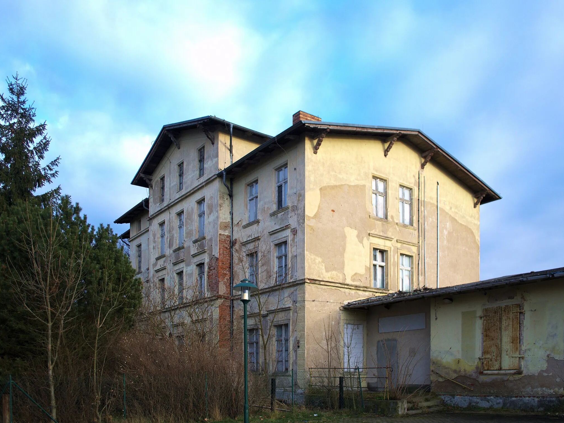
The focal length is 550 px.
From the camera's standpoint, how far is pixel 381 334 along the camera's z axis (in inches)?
785

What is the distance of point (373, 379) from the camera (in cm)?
2017

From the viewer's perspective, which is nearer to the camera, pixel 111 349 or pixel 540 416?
pixel 540 416

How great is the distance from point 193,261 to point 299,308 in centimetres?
821

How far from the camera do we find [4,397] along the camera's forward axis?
46.0 ft

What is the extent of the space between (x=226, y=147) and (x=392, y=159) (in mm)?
7382

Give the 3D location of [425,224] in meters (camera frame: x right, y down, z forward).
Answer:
(6.02, 0.54, 23.20)

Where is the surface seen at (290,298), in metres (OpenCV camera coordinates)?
(0.31, 3.16, 20.06)

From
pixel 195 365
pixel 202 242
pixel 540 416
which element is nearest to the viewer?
pixel 540 416

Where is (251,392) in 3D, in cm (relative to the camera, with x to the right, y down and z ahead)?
(-91, 536, 1644)

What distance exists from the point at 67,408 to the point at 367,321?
10.7 m

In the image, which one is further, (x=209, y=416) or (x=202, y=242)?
(x=202, y=242)

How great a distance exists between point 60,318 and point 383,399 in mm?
9280

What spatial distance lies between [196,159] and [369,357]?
12426 mm

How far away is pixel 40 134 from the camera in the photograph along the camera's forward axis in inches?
1027

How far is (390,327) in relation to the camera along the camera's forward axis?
1957cm

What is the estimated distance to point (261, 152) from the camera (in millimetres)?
22001

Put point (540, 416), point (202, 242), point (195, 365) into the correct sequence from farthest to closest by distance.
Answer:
point (202, 242) > point (195, 365) > point (540, 416)

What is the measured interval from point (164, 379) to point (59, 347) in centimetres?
316

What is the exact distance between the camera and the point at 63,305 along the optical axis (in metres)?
15.0

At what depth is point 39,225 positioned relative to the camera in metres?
16.1

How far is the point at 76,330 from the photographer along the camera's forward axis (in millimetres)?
16352

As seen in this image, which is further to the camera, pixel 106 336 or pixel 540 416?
pixel 106 336
